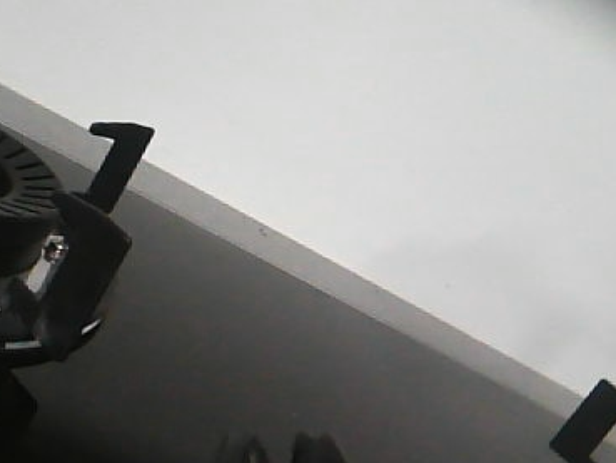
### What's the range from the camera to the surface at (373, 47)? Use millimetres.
It's 577 millimetres away.

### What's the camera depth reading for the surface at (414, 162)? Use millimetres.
608 millimetres from the camera.

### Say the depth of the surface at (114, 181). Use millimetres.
Maybe 391 millimetres.

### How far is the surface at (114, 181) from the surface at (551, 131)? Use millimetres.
Around 353 millimetres.

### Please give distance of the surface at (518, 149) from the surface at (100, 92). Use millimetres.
Around 302 millimetres, point to point.

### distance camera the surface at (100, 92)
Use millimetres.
About 563 millimetres.

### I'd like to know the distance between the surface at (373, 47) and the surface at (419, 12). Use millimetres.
About 39 millimetres apart.

